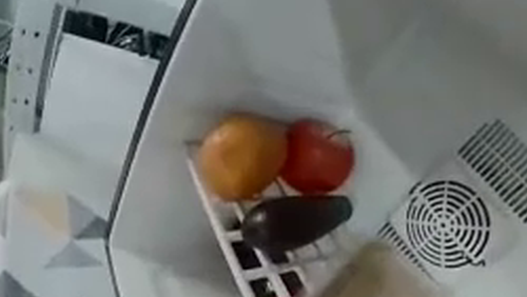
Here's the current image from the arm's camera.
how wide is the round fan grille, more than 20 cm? no
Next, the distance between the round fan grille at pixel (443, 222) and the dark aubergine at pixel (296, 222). 13.4 cm
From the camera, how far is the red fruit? 30.3 cm
